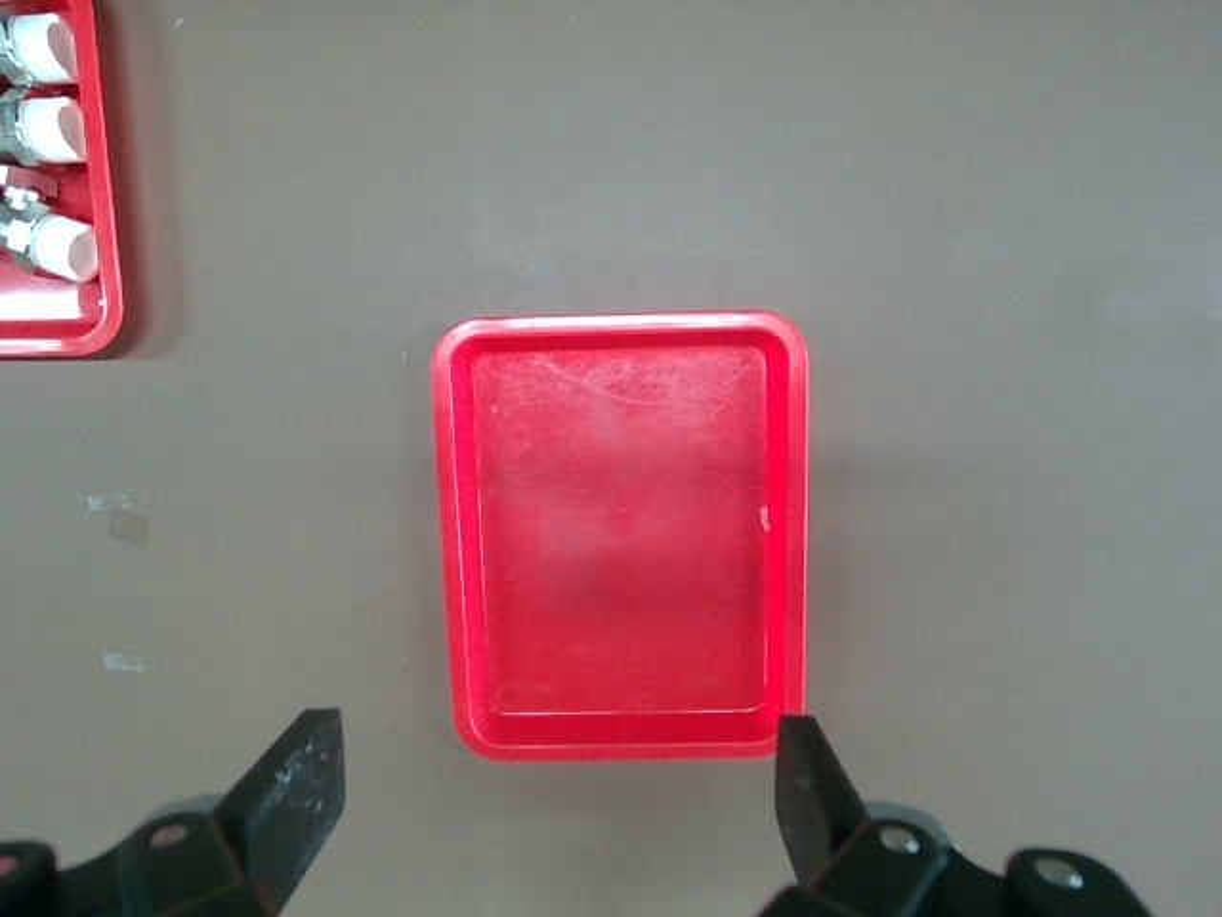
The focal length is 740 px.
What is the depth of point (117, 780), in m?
0.606
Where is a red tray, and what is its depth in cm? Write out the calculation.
Position in the image: (621, 453)
Edges: (618, 315), (632, 756)
Apparent size = sqrt((632 - 618)^2 + (756 - 315)^2) = 441 px
True size: about 33.0 cm
Distance from the camera = focal length * true size / apparent size = 740 * 33.0 / 441 = 55.4 cm
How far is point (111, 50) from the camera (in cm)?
52.6
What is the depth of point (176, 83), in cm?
52.8
